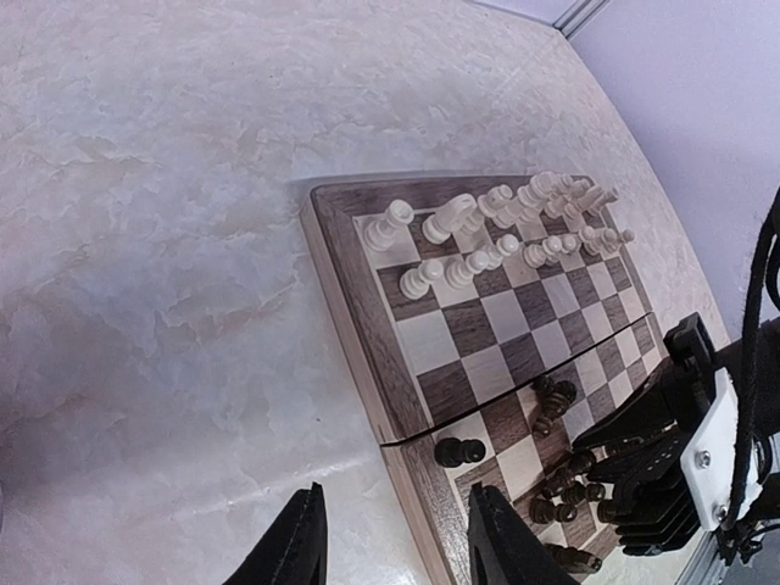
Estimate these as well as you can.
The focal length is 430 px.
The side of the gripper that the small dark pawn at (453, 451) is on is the right.
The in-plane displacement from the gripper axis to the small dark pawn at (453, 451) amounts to 0.029 m right and 0.068 m down.
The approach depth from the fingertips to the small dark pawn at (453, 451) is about 0.081 m.
